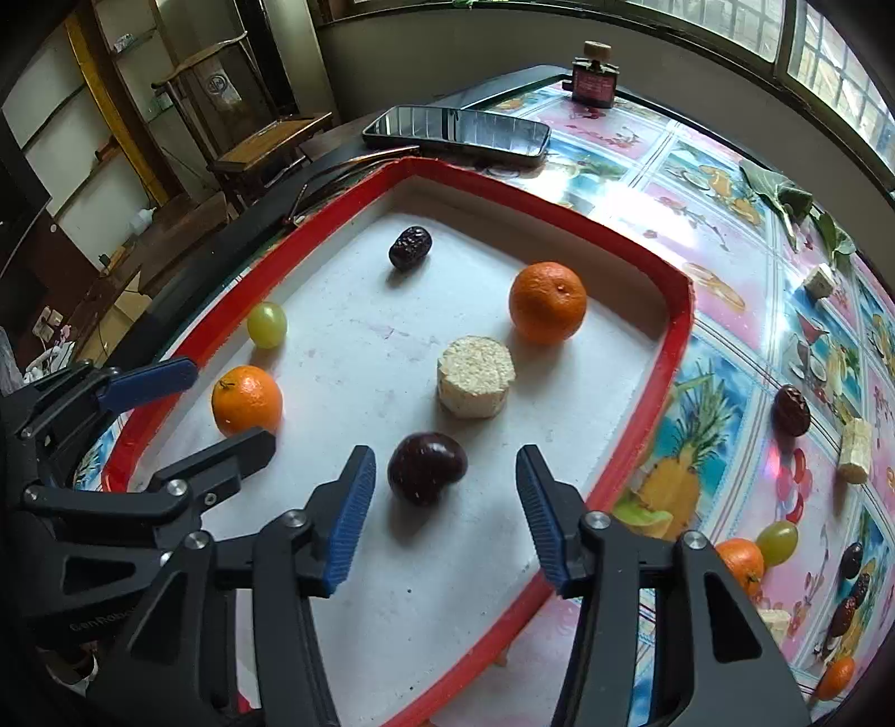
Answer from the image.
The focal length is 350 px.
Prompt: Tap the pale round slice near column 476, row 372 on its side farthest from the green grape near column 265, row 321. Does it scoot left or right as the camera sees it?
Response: left

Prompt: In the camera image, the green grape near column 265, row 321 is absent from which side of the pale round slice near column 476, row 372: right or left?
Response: right

